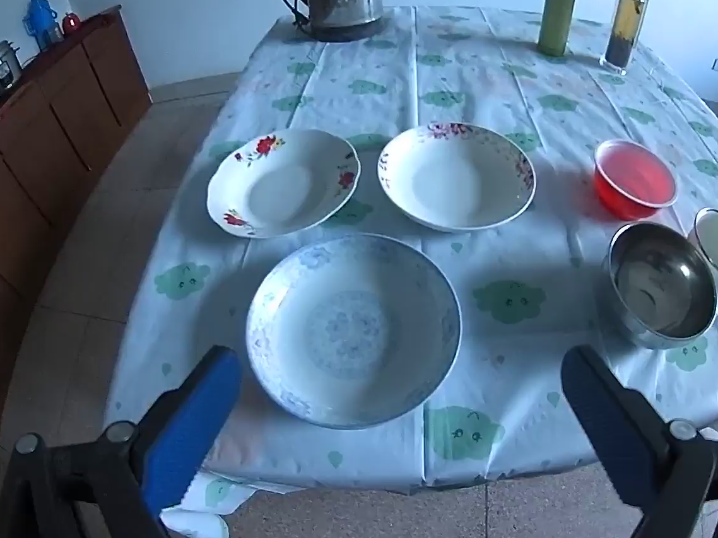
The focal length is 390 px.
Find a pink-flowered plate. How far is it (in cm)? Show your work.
Position in the image: (450, 176)
Endpoints: (378, 177), (534, 177)
Size in pixels = 534 − 378 = 156 px
Real size ≈ 17.2 cm
Distance = focal length × real size / size in pixels = 390 × 17.2 / 156 = 43.0 cm
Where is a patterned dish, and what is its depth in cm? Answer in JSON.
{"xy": [353, 324], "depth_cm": 32.4}
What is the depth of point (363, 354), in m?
0.31
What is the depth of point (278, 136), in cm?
45.8
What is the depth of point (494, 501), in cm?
86.9
